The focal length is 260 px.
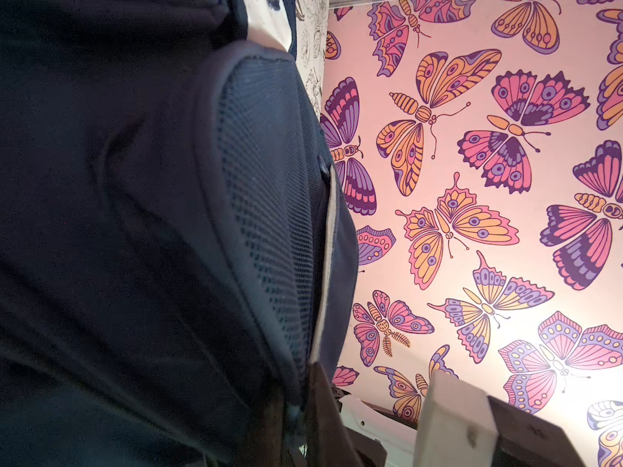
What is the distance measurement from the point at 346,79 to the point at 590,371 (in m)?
0.835

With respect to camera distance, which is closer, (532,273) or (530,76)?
(530,76)

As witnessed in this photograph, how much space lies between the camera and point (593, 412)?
636 millimetres

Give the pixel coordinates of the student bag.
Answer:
(97, 202)

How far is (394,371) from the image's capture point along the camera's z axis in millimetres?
747

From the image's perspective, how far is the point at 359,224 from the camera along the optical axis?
2.339 feet

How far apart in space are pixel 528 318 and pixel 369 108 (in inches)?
23.34

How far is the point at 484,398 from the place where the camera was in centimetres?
9.6

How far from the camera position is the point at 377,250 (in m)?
0.711

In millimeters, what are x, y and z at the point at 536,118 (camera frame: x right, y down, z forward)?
(470, -227, 579)

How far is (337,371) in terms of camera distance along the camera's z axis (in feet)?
2.612

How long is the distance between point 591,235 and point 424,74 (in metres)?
0.476

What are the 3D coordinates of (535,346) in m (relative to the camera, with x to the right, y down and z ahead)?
(0.514, 0.242, 0.645)

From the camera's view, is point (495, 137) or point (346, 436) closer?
point (346, 436)

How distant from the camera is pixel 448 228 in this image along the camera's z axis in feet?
2.153

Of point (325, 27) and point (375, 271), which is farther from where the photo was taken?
point (375, 271)

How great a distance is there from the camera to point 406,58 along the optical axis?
24.63 inches

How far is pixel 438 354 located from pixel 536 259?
30.9cm
